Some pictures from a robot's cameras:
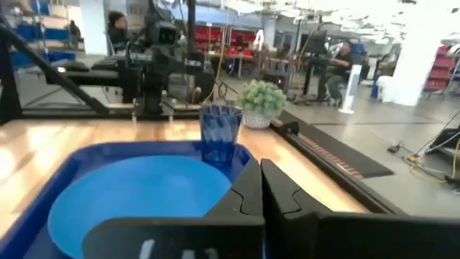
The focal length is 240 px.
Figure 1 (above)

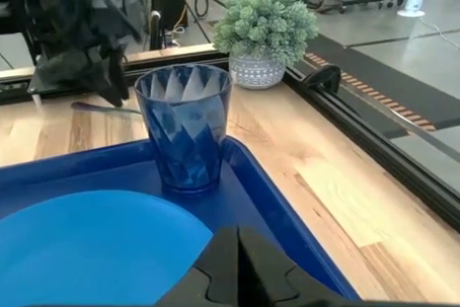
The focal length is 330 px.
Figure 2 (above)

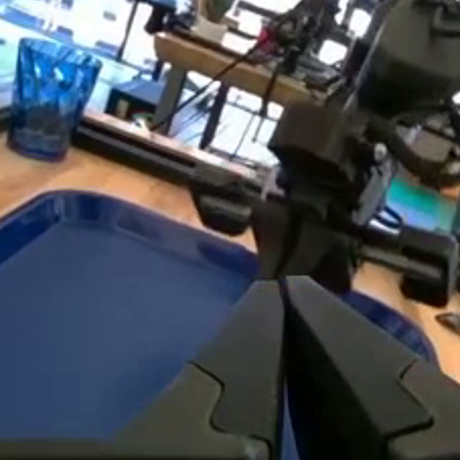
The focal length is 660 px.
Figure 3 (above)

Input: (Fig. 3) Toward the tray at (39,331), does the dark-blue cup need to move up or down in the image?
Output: down
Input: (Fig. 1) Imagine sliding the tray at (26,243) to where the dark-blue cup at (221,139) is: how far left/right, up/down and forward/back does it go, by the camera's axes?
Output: 20.6 cm right, 10.9 cm up, 19.4 cm forward
